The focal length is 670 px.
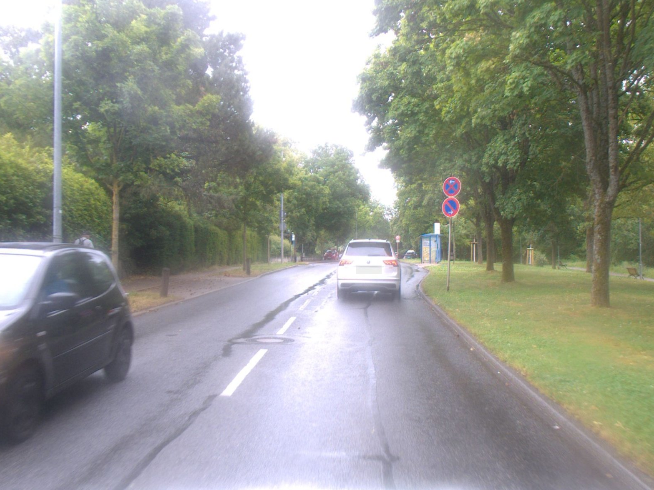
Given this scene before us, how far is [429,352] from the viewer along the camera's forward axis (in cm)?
963

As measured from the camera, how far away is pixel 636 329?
10135mm

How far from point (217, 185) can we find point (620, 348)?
25828mm

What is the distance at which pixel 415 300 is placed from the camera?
59.3 ft

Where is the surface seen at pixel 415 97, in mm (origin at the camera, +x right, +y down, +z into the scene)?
(2926, -4674, 22241)

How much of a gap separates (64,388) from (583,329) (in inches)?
306

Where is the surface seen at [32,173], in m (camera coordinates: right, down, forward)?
(-7.23, -1.68, 16.77)

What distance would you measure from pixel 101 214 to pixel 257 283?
6.83 m

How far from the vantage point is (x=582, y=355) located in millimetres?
8060

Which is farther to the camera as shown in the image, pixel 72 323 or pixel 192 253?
pixel 192 253

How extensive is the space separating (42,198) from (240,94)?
7.91m

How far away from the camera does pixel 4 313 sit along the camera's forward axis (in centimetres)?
556

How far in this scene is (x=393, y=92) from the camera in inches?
1013

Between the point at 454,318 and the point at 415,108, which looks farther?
the point at 415,108

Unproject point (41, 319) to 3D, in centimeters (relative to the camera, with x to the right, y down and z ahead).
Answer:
(-242, 60, 578)

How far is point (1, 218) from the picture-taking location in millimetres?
15191

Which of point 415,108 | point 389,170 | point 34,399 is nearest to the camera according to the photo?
point 34,399

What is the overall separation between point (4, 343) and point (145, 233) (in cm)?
2082

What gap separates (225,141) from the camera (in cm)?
2670

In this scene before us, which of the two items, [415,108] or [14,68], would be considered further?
[415,108]

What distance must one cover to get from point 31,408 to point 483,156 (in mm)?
17807

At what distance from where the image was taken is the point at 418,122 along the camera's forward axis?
71.5 feet

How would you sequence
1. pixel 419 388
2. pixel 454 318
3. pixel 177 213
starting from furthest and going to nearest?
1. pixel 177 213
2. pixel 454 318
3. pixel 419 388
